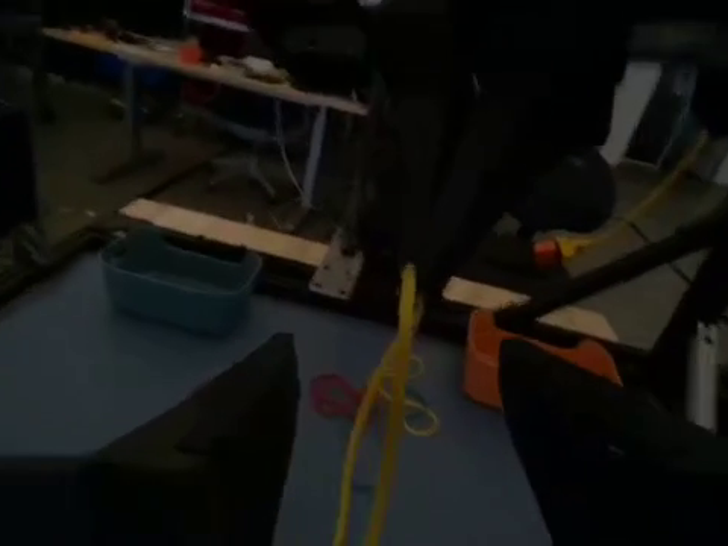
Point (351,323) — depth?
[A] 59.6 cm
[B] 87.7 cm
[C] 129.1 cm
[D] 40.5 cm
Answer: A
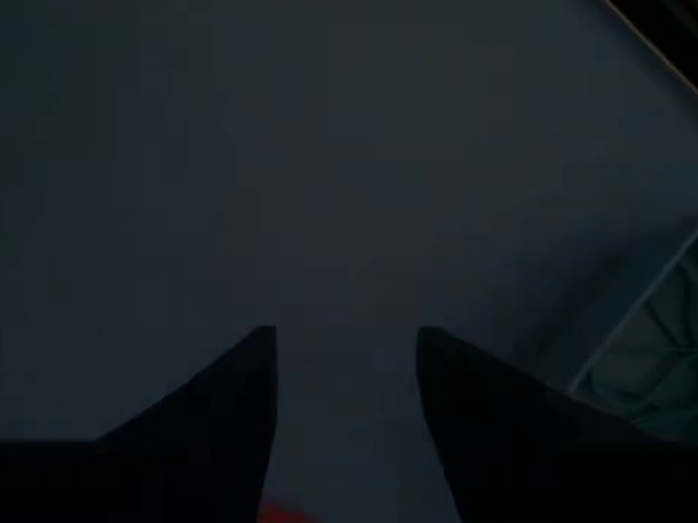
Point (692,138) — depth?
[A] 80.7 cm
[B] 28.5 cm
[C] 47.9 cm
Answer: B
